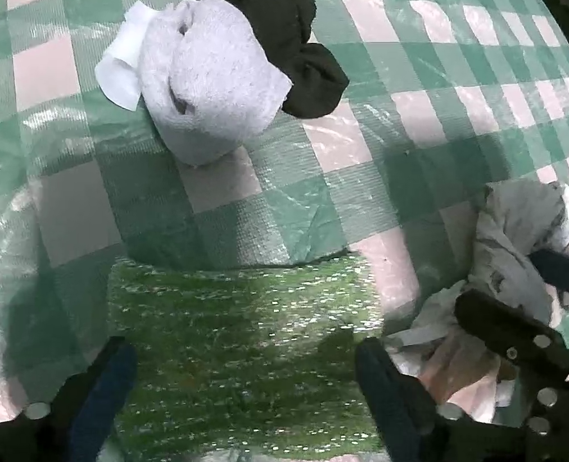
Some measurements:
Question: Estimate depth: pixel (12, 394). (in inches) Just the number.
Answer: 3.4

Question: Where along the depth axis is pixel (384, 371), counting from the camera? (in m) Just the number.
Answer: 0.089

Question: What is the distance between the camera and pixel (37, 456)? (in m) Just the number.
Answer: 0.045

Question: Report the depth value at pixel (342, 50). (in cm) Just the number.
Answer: 16.3

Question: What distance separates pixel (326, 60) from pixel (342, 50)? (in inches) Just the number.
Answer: 1.2

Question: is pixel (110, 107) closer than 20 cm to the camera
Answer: Yes

